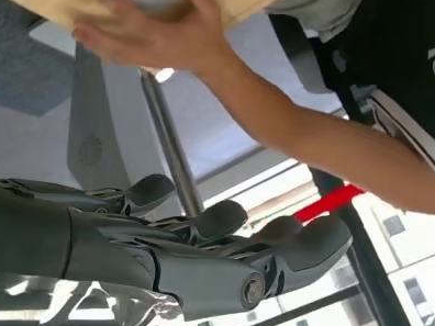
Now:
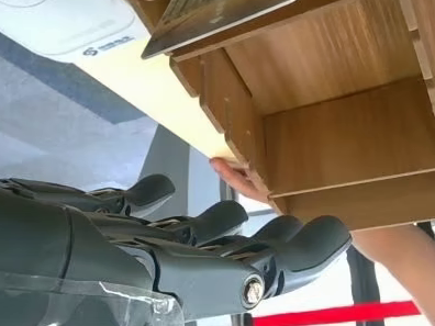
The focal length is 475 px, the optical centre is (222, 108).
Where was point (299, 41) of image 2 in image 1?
out of view
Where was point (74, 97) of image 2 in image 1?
out of view
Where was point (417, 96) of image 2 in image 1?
out of view
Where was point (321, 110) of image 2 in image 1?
out of view
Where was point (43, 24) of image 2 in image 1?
out of view
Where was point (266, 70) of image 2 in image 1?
out of view
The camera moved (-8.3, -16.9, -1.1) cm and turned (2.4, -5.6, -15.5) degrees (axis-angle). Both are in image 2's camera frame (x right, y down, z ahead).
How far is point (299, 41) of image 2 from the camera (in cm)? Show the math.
Match in image 1: out of view, so can't triangulate
Estimated depth ≈ 24.7 cm
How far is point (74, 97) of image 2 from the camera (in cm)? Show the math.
Match in image 1: out of view, so can't triangulate
Estimated depth ≈ 205.4 cm
